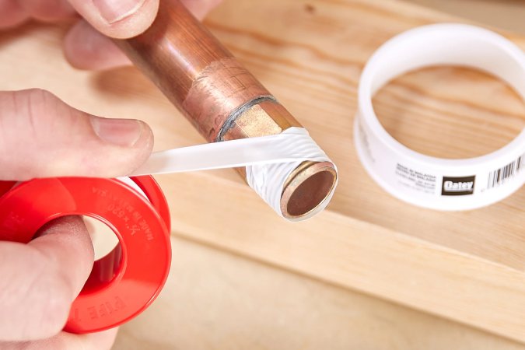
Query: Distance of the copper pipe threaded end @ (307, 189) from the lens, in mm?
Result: About 326 mm from the camera.
